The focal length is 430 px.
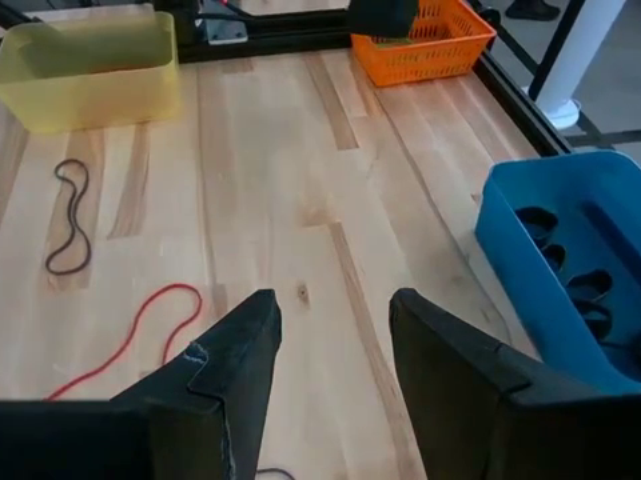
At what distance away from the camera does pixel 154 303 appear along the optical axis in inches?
13.31

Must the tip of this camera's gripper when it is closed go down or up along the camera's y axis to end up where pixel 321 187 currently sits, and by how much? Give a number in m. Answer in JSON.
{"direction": "up", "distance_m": 0.069}

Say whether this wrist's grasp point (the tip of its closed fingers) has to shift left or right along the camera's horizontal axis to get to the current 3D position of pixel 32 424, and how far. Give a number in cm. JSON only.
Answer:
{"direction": "left", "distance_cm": 2.8}

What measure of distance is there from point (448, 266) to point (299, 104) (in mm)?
258

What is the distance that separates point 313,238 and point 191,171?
14.7 centimetres

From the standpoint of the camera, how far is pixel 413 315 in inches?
3.57

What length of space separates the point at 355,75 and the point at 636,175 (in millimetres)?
320

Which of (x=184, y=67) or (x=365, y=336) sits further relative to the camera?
(x=184, y=67)

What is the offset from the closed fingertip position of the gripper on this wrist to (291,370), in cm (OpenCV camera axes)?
(-2.6, 7.5, 20.1)

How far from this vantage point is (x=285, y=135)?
0.469 m

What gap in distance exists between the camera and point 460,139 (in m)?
0.476

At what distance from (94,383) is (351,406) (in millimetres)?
180

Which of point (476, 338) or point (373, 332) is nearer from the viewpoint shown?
point (476, 338)

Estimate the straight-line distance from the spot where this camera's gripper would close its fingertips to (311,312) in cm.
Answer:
23.4

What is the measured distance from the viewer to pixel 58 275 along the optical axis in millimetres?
349

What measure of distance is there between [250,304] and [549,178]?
0.361m

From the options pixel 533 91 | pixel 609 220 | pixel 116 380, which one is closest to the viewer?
pixel 116 380

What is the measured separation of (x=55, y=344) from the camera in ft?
1.027

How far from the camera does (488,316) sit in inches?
13.57

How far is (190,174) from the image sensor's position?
1.403 feet

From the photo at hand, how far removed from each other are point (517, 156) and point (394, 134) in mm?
129

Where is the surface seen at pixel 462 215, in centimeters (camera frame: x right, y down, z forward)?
(13.1, -2.3, 40.9)

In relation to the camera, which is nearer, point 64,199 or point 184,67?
point 64,199

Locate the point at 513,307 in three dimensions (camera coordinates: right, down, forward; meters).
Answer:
(0.152, 0.053, 0.350)

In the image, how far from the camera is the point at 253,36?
56.5cm

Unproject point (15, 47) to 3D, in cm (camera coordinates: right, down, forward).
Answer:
(-34.0, -21.5, 46.2)

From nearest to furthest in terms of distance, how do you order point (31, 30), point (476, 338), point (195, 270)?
point (476, 338) < point (195, 270) < point (31, 30)
